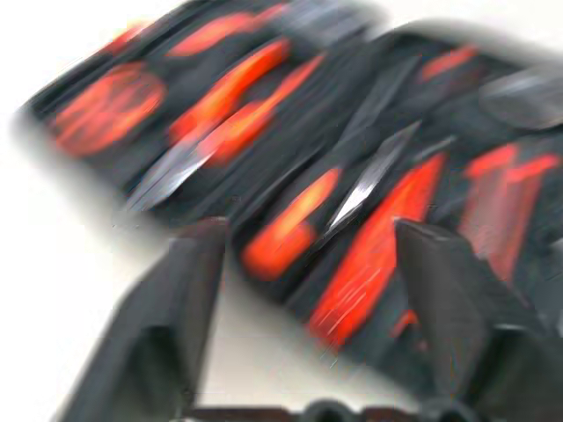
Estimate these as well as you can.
Input: Estimate depth: pixel (x=218, y=189). Answer in cm. Round it.
Output: 17 cm
Input: Estimate the distance between the camera and pixel (x=356, y=159). Answer in cm. Round it.
Output: 18 cm
Input: Is the camera more than 40 cm away from pixel (x=167, y=176)?
Output: nope
Input: What's the range from the camera to pixel (x=346, y=64) (cm)? Round it.
Output: 22 cm
Input: I'd like the distance from the camera to pixel (x=427, y=164). Answer in cm. Round it.
Output: 18 cm
Input: Need depth of pixel (x=505, y=376) from the camera. Answer in cm. Round it.
Output: 7 cm
Input: What's the distance to pixel (x=523, y=360) from the camera position (cm)? Round it.
Output: 6 cm
Input: how far is it pixel (x=218, y=189) to pixel (x=505, y=376)
Answer in cm. Round it.
Output: 13 cm
